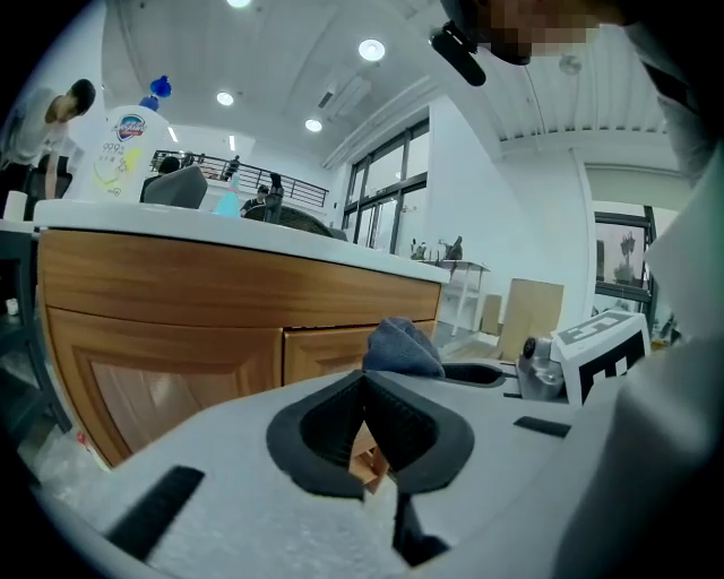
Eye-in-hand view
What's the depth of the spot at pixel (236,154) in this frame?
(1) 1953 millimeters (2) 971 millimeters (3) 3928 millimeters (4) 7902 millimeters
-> 3
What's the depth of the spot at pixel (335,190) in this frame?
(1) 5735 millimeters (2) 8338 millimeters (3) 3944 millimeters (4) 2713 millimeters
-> 1
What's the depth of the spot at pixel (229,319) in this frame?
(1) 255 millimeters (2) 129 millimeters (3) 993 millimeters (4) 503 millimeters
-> 2
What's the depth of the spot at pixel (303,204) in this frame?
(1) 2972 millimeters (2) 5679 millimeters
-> 2
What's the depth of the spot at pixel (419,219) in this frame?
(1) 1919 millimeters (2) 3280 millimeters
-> 2
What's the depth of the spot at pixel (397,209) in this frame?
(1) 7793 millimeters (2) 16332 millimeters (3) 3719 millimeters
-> 3
